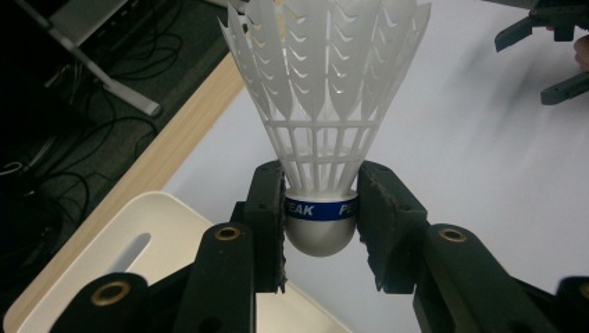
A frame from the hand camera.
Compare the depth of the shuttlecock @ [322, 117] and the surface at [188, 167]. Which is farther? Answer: surface at [188, 167]
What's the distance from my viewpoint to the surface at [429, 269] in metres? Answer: 0.068
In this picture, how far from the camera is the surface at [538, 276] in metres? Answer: 0.309
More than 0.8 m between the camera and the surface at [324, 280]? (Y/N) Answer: N.
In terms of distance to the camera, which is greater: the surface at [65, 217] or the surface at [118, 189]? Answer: surface at [65, 217]
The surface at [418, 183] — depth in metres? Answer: 0.376
